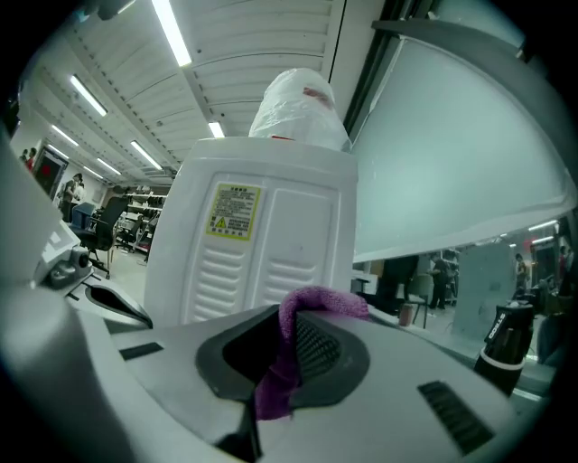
The z-distance from the camera to pixel (x=209, y=162) is 6.7 inches.
The z-distance from the camera to pixel (x=348, y=130) is 59.7 inches.
The z-distance from the camera to pixel (x=226, y=290) is 5.4 inches.
